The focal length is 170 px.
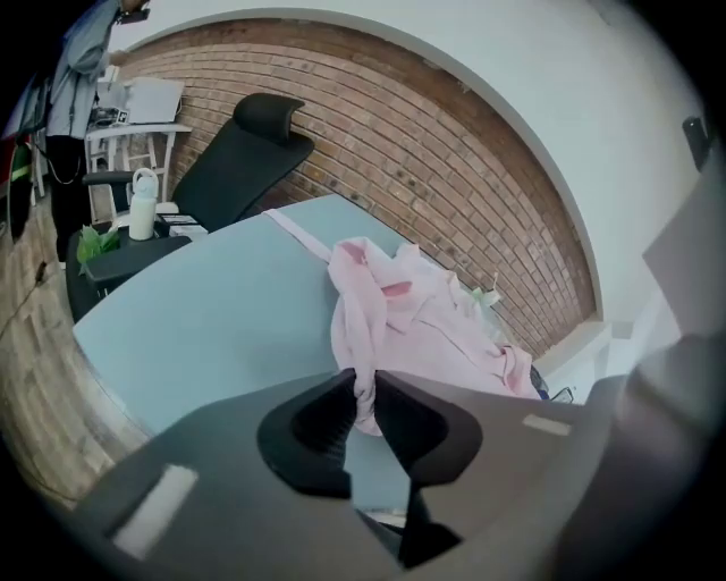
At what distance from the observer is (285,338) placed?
15.6 centimetres

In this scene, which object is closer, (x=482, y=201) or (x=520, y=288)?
(x=482, y=201)

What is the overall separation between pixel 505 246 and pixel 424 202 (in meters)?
0.471

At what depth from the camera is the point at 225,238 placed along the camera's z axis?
19.0cm

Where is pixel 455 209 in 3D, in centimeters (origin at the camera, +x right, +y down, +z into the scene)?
(40.3, -34.1, 64.5)

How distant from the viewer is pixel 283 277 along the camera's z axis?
0.206 m

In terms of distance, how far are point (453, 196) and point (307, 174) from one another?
62.9 centimetres

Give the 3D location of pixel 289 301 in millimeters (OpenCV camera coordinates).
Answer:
(-84, 15, 189)

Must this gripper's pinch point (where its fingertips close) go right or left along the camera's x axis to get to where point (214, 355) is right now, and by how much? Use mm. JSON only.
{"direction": "left", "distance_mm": 128}

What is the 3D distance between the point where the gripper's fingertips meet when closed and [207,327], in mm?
146

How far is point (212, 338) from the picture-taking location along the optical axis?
0.380 feet

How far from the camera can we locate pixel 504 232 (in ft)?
2.135

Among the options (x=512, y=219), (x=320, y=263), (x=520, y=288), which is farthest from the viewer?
(x=520, y=288)

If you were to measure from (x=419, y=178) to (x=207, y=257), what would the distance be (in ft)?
2.402

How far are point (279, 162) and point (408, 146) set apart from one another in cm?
48.2

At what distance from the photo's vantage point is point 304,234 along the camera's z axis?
0.981ft

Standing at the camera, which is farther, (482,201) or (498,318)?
(498,318)

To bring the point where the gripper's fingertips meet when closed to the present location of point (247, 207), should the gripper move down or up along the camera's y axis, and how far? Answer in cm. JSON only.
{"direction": "up", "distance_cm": 30.9}

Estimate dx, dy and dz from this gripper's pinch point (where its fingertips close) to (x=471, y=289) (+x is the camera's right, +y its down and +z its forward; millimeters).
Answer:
(590, -44, 731)

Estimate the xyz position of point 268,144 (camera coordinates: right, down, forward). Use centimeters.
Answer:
(-33.2, -51.0, 45.3)

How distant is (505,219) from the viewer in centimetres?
62.0

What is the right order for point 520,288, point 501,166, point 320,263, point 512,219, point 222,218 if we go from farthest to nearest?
point 520,288 > point 512,219 > point 501,166 > point 222,218 > point 320,263

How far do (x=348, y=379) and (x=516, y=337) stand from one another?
59.25 inches

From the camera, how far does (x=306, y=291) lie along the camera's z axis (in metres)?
0.213

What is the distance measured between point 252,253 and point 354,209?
1.694ft

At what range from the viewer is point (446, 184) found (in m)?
0.597

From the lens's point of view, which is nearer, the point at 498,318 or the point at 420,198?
the point at 420,198
